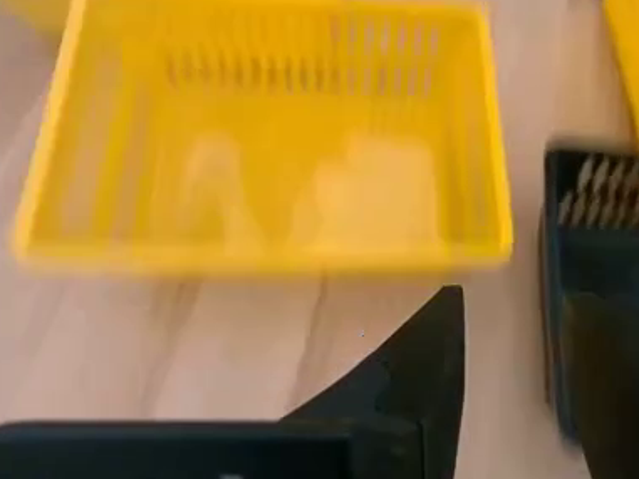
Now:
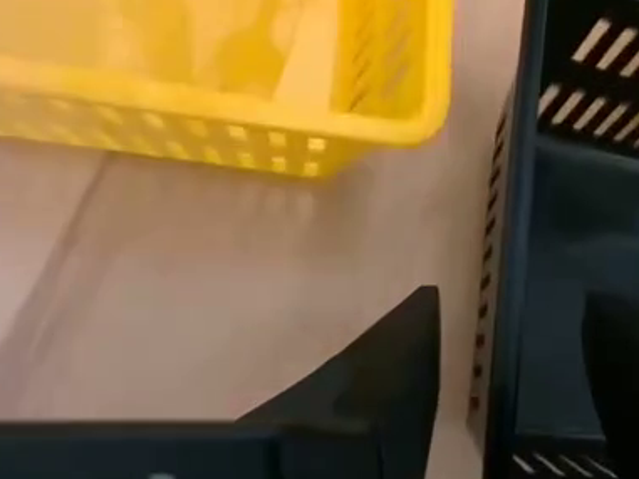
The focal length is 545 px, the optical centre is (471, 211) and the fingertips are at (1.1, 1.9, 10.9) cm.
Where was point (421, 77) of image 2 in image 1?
[496, 218]
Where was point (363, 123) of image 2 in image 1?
[463, 248]
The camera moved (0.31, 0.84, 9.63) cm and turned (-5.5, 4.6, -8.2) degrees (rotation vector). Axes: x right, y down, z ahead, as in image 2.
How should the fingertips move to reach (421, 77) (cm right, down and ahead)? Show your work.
Match in image 1: (496, 218)
Lens distortion: small
Corrected for the turn = (496, 218) rotated by (5.5, -4.6, 8.2) degrees = (455, 166)
Parallax in y = 166 - 77 = 89 px
Pixels from centre = 166 - 211 = -45 px
Depth = (focal length × move down - pixels from centre × move ahead) / parallax = (545 × 0.84 - (-45) × 9.63) / 89 = (457.8 - (-433.35)) / 89 = 891.15 / 89 = 10.0 cm
Right of the camera = (x - centre x) × depth / focal length = (421 - 471) × 10.0 / 545 = -0.9 cm
Down from the camera = (y - centre y) × depth / focal length = (77 - 211) × 10.0 / 545 = -2.5 cm
Offset = (right, down, depth) - fingertips = (-0.9, -2.5, 10.0) - (1.1, 1.9, 10.9) = (-2.0, -4.4, -0.9) cm
Is that point where the fingertips would close? no
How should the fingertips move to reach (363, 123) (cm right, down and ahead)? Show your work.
Match in image 1: (463, 248)
Lens distortion: small
Corrected for the turn = (463, 248) rotated by (5.5, -4.6, 8.2) degrees = (418, 191)
Parallax in y = 191 - 123 = 68 px
Pixels from centre = 191 - 211 = -20 px
Depth = (focal length × move down - pixels from centre × move ahead) / parallax = (545 × 0.84 - (-20) × 9.63) / 68 = (457.8 - (-192.6)) / 68 = 650.4 / 68 = 9.6 cm
Right of the camera = (x - centre x) × depth / focal length = (363 - 471) × 9.6 / 545 = -1.9 cm
Down from the camera = (y - centre y) × depth / focal length = (123 - 211) × 9.6 / 545 = -1.6 cm
Offset = (right, down, depth) - fingertips = (-1.9, -1.6, 9.6) - (1.1, 1.9, 10.9) = (-3.0, -3.5, -1.3) cm
Is that point where the fingertips would close? no
